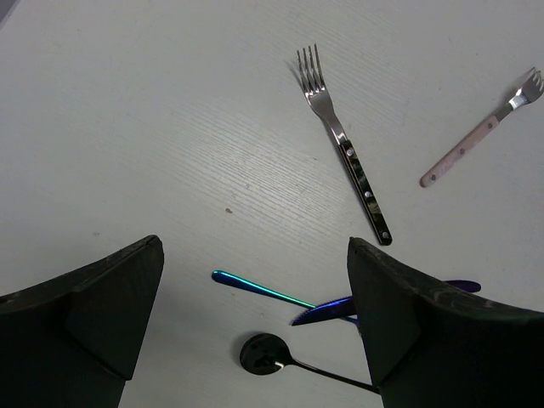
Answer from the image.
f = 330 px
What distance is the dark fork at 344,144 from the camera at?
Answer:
33.6 cm
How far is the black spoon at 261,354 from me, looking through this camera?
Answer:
30.6 cm
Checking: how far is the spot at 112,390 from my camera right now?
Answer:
10.3 cm
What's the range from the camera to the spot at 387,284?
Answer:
9.9 cm
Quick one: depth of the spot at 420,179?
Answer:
36.0 cm
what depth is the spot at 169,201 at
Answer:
31.0 cm
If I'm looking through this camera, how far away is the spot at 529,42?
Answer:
39.5 cm
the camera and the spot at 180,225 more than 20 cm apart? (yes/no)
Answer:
yes
